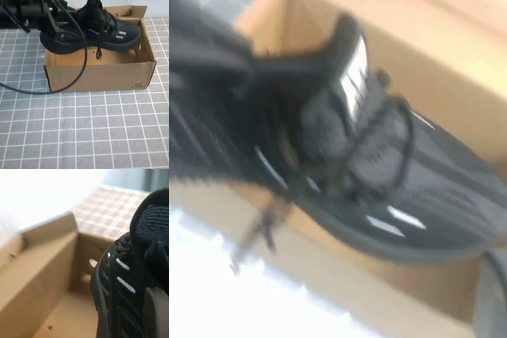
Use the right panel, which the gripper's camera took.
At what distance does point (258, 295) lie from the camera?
499 millimetres

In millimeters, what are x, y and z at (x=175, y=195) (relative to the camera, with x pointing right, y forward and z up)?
(-151, 506, -24)

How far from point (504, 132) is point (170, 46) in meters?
0.362

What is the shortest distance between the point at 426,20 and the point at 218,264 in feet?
1.031

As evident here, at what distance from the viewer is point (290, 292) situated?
1.660 feet

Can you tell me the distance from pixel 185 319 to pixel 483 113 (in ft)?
1.072

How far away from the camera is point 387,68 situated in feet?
1.763

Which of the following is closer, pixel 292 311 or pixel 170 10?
pixel 170 10

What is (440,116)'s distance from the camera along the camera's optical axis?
0.550m

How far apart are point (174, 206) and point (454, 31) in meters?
0.330

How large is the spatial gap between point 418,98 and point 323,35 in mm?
113

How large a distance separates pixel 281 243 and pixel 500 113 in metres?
0.228

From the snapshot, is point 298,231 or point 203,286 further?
point 203,286

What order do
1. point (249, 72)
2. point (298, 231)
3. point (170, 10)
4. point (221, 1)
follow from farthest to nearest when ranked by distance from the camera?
point (221, 1), point (298, 231), point (249, 72), point (170, 10)

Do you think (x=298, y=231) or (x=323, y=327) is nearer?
(x=298, y=231)

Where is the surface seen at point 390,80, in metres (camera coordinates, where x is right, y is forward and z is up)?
(0.051, 0.539, 0.085)

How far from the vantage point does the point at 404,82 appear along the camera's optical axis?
0.540 metres

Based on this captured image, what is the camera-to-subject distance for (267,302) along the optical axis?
0.498 m

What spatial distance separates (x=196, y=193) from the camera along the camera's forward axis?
1.528 ft

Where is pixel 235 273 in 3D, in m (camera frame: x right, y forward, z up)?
(-0.096, 0.505, -0.097)

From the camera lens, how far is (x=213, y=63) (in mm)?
250

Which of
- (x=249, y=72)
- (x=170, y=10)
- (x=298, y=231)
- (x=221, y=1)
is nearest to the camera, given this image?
(x=170, y=10)

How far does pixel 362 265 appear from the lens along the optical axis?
40.3 cm
